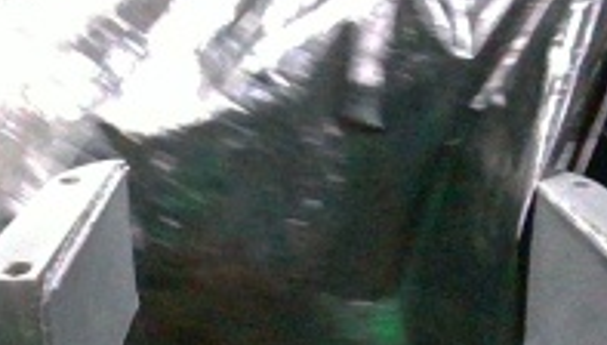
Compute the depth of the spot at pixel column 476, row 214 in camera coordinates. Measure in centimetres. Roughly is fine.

~12 cm.

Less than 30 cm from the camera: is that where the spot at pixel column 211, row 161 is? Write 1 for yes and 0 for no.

1

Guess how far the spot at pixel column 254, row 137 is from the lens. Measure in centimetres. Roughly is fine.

~13 cm.

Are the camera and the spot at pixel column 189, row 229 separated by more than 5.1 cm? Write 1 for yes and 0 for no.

1

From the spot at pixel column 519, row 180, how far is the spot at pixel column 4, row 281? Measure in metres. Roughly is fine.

~0.08 m.

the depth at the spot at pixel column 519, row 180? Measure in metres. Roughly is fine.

~0.12 m.

